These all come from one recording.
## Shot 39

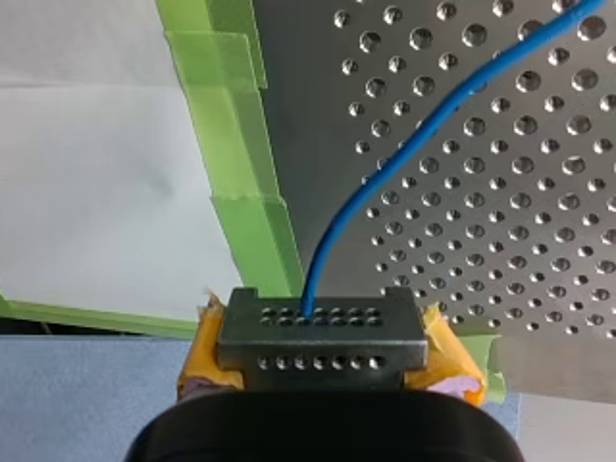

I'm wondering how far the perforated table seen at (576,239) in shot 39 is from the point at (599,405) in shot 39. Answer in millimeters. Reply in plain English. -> Estimated: 188 mm.
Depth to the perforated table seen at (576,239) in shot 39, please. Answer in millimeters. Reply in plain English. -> Estimated at 278 mm.
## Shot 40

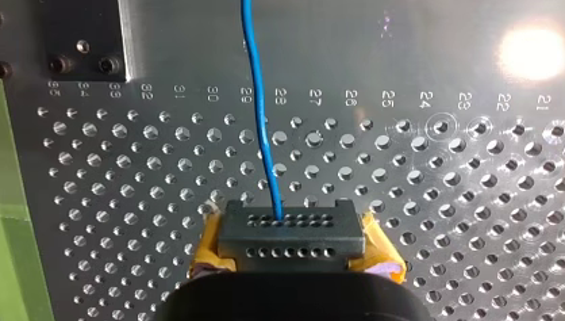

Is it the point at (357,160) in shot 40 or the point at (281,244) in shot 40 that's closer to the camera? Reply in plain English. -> Going with the point at (281,244) in shot 40.
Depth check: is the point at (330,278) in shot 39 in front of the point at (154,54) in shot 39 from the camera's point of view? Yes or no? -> no
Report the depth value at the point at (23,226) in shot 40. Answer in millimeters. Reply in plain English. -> It's 287 mm away.
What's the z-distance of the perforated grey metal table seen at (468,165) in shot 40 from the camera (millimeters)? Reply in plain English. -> Somewhere near 231 mm.
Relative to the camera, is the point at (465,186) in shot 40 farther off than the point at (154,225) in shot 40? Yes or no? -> no
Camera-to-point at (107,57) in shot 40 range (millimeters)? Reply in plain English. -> Around 236 mm.
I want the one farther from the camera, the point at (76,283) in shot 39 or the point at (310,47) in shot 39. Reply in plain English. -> The point at (76,283) in shot 39 is further away.
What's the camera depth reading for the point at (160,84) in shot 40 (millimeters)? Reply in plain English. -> Depth: 241 mm.
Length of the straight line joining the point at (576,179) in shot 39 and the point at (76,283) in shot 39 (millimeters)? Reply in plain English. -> They're about 356 mm apart.
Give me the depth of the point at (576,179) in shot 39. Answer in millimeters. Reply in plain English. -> 255 mm from the camera.
